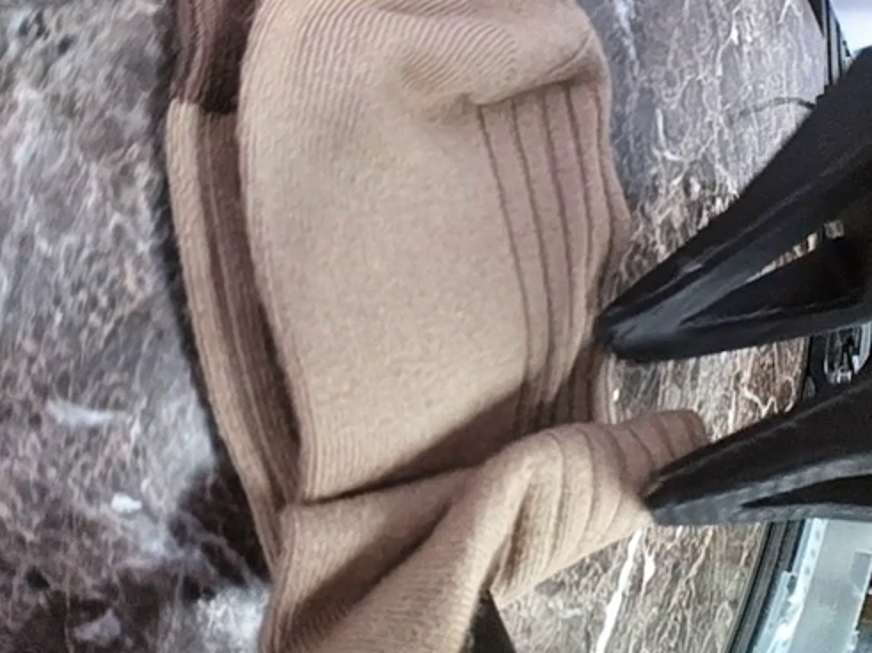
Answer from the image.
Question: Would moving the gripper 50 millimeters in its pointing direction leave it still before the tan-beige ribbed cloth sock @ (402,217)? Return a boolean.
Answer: False

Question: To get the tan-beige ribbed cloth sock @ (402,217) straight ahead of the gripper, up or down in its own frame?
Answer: Up

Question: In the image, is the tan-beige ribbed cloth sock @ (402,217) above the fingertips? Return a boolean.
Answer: True

